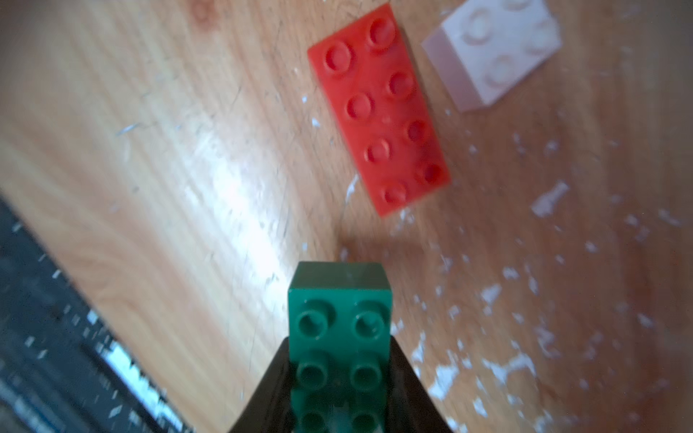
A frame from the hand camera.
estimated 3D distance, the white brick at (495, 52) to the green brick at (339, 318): 9.8 cm
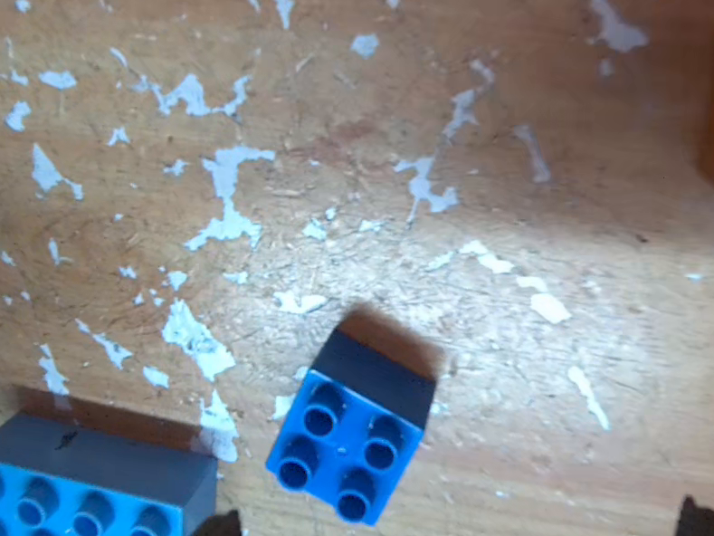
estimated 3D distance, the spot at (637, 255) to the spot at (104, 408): 15.9 cm
